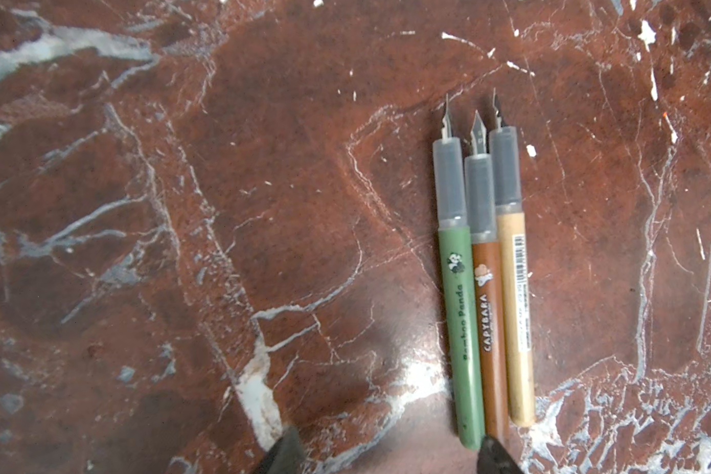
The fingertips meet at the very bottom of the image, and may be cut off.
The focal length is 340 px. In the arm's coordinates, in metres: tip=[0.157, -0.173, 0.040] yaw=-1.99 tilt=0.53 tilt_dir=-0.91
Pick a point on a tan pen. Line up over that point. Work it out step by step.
Tan pen: at (503, 137)
Going straight down, the gripper lands at: (358, 406)
Offset right in the picture ≈ 0.054 m
Offset up in the picture ≈ 0.095 m
Picture right, in the arm's axes = (cos(yaw), sin(yaw)) = (cos(-1.99), sin(-1.99)) = (-0.407, -0.913)
Picture up, in the arm's axes = (-sin(yaw), cos(yaw)) = (0.913, -0.407)
Move = offset right × picture right + offset up × picture up = 0.054 × (-0.407, -0.913) + 0.095 × (0.913, -0.407) = (0.065, -0.088) m
Goal = tip + move = (0.157, -0.173) + (0.065, -0.088) = (0.222, -0.261) m
Length of the move = √(0.065² + (-0.088)²) = 0.109 m
Already lined up (within 0.02 m)? 0.109 ≥ 0.02, so no
